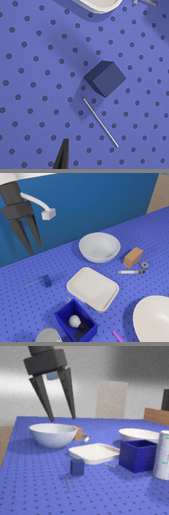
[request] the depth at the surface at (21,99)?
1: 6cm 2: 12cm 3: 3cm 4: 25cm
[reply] 4: 25cm
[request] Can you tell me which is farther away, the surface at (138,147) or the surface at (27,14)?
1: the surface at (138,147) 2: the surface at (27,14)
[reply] 1: the surface at (138,147)
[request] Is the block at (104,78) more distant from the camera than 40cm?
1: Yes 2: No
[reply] 2: No
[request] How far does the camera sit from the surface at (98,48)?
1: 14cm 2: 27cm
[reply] 2: 27cm
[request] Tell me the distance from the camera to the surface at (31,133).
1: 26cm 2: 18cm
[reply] 1: 26cm
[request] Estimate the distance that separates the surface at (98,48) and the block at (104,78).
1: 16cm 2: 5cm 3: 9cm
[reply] 2: 5cm
